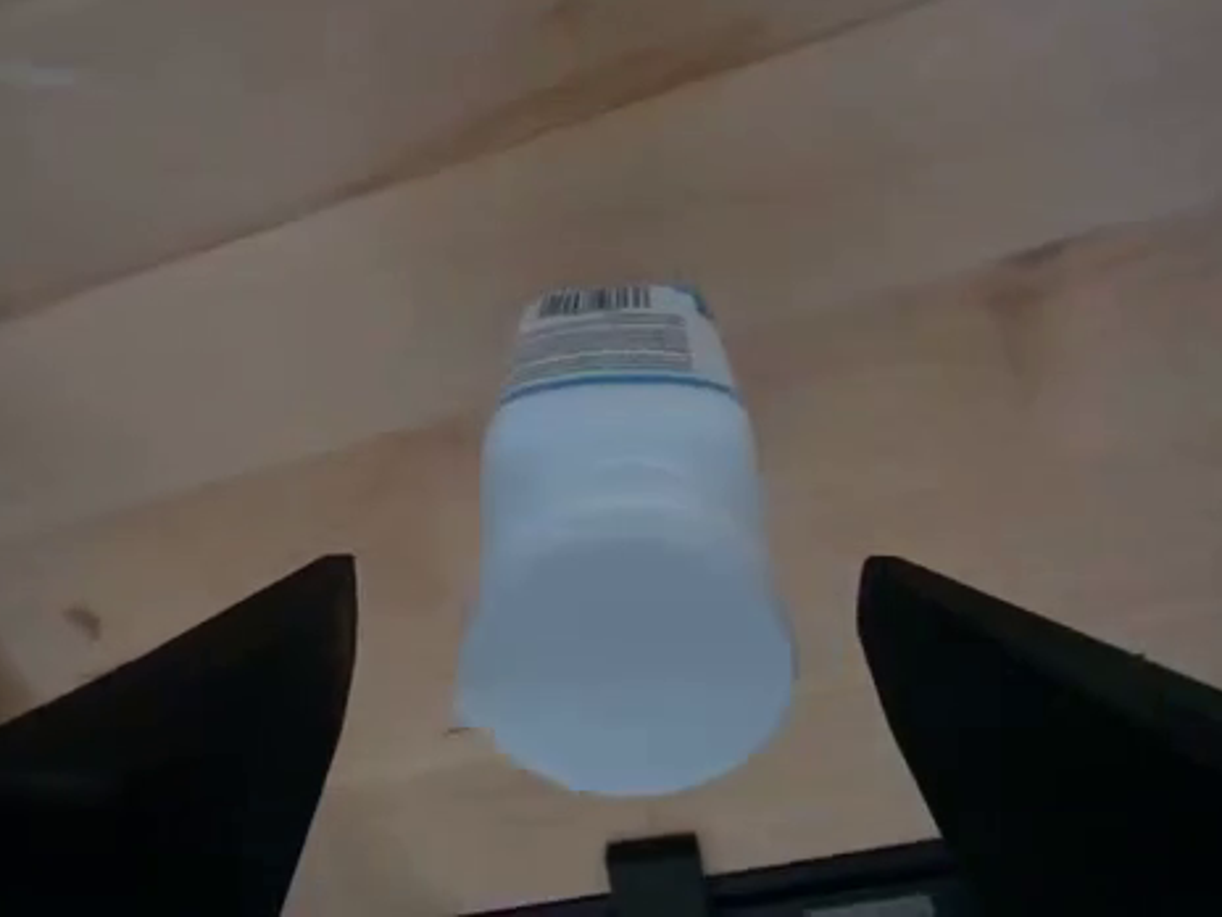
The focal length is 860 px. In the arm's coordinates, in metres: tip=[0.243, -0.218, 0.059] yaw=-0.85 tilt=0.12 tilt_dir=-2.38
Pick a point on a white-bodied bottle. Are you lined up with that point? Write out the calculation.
White-bodied bottle: at (622, 562)
Spot straight below the gripper: (621, 598)
Offset right in the picture ~ -0.001 m
Offset up in the picture ~ 0.012 m
Picture right, in the arm's axes = (cos(yaw), sin(yaw)) = (cos(-0.85), sin(-0.85)) = (0.660, -0.751)
Picture up, in the arm's axes = (-sin(yaw), cos(yaw)) = (0.751, 0.660)
Move = offset right * picture right + offset up * picture up = -0.001 * (0.660, -0.751) + 0.012 * (0.751, 0.660) = (0.008, 0.009) m
Goal = tip + move = (0.243, -0.218) + (0.008, 0.009) = (0.251, -0.209) m
Distance to move = sqrt(0.008**2 + 0.009**2) = 0.012 m
Lined up (within 0.02 m)? 0.012 < 0.02, so yes
